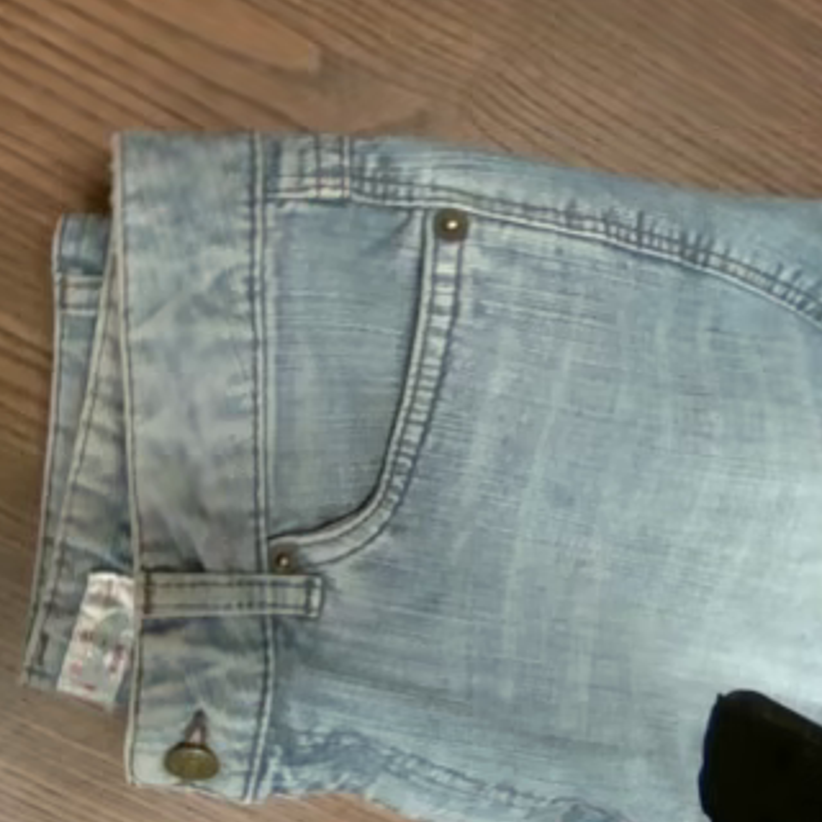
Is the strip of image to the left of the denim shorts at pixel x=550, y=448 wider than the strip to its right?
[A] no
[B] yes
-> B
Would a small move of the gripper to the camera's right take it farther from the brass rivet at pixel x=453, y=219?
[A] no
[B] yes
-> A
